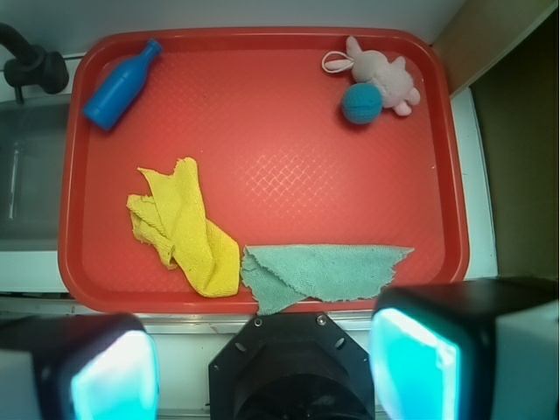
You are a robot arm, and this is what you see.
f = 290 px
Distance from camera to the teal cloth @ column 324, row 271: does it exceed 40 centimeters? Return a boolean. False
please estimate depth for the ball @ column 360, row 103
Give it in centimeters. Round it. 28 centimeters
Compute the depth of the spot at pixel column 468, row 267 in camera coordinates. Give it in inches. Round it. 11 inches
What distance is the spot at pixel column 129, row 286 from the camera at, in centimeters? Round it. 29 centimeters
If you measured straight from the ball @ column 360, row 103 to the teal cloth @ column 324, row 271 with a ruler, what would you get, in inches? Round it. 7 inches
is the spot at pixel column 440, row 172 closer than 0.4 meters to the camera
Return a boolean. True
